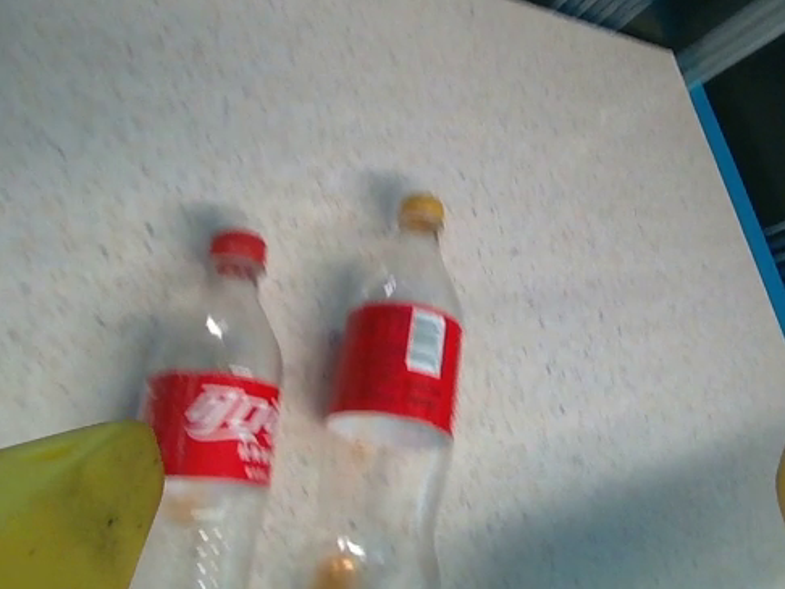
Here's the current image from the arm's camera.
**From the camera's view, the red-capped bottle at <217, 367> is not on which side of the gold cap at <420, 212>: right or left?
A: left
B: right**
B

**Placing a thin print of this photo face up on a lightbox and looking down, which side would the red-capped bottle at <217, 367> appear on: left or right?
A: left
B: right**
A

